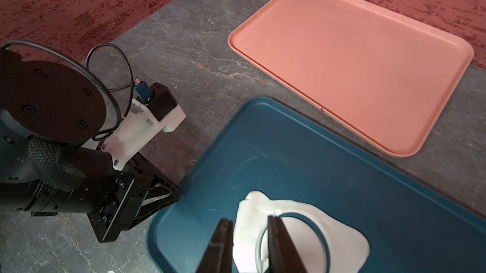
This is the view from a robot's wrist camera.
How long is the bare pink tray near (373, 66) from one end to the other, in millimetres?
Based on the photo, the length of the bare pink tray near (373, 66) is estimated at 383 millimetres.

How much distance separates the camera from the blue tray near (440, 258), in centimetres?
Measured from the camera, the blue tray near (440, 258) is 24.6 centimetres away.

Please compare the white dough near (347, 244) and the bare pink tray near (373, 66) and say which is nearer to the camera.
Of the white dough near (347, 244) and the bare pink tray near (373, 66), the lower depth value goes to the white dough.

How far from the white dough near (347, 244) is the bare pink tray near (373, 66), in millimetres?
The distance from the bare pink tray near (373, 66) to the white dough near (347, 244) is 279 millimetres.

